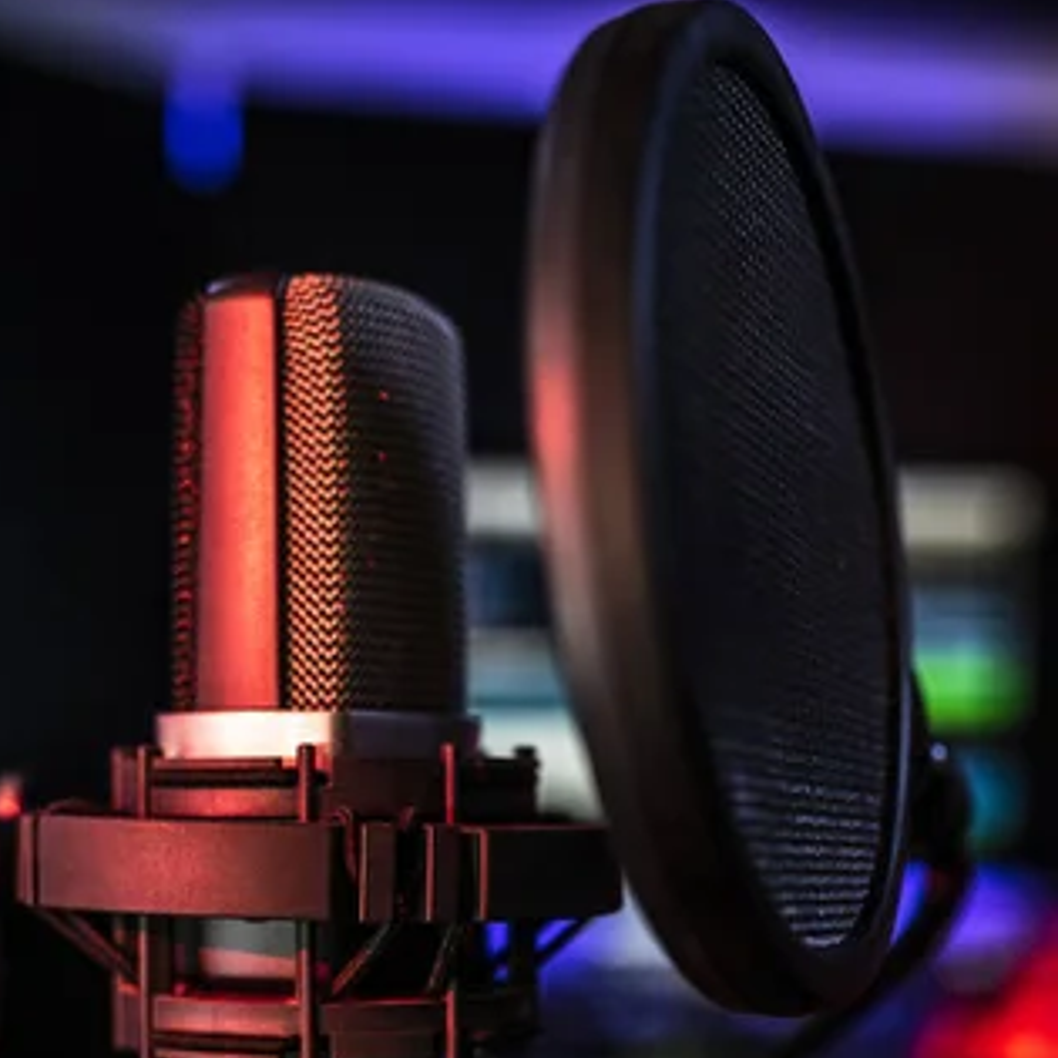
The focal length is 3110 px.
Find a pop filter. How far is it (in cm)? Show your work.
Location: (720, 505)
Opposite edges: (659, 11), (780, 1009)
Size in pixels = √((780 - 659)² + (1009 - 11)²) = 1005 px
Actual size ≈ 15.1 cm
Distance = focal length · actual size / size in pixels = 3110 · 15.1 / 1005 = 46.7 cm
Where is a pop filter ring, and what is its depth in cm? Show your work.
Location: (629, 495)
Opposite edges: (619, 21), (740, 1009)
Size in pixels = √((740 - 619)² + (1009 - 21)²) = 995 px
Actual size ≈ 14.2 cm
Distance = focal length · actual size / size in pixels = 3110 · 14.2 / 995 = 44.4 cm
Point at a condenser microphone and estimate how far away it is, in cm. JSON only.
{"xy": [324, 851], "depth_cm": 52.1}
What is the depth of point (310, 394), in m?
0.543
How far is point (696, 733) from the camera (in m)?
0.447
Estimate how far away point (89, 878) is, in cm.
54.7
